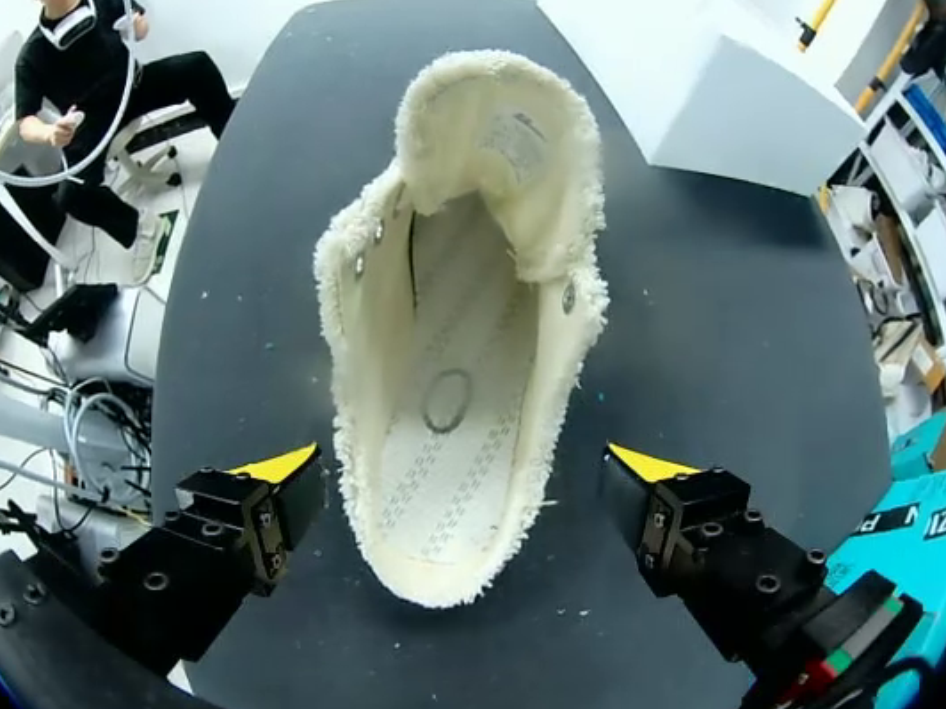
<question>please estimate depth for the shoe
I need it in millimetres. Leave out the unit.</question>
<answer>192</answer>
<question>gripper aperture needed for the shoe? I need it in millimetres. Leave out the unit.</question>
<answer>82</answer>
